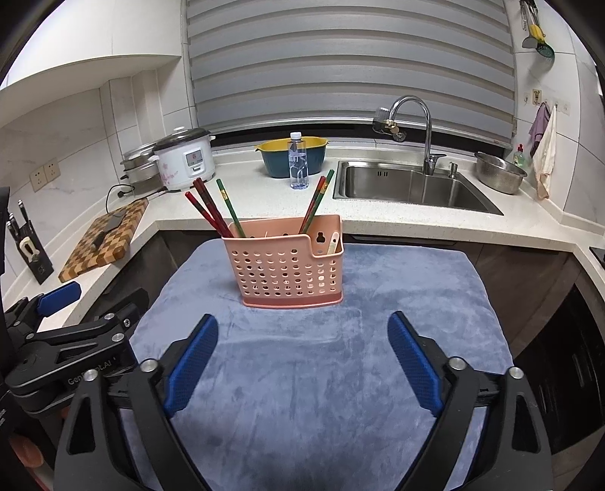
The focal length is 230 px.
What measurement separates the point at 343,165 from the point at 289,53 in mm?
600

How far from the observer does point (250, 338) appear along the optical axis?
359 mm

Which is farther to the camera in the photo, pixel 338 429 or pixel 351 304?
pixel 351 304

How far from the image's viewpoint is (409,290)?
40.9 cm

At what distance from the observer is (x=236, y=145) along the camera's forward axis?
1120 millimetres

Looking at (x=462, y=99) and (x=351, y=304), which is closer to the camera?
(x=351, y=304)

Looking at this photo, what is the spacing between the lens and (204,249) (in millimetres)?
597

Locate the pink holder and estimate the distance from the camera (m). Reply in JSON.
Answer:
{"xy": [284, 268], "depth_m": 0.366}

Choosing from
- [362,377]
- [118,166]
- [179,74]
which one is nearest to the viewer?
[362,377]

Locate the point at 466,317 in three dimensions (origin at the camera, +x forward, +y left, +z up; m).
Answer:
(0.336, -0.290, -0.115)

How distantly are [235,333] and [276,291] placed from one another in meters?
0.103

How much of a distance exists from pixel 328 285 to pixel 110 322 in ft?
1.091

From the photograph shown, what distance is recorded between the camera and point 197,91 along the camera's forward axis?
90.9 cm

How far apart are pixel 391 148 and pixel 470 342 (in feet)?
2.986

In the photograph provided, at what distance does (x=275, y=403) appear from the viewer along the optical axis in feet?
0.878

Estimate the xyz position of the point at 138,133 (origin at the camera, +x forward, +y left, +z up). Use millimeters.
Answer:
(916, 909, 660)

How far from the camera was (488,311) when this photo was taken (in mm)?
341

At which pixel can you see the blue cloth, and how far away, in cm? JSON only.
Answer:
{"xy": [303, 378], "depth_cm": 29.8}

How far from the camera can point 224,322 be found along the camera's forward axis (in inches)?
15.34
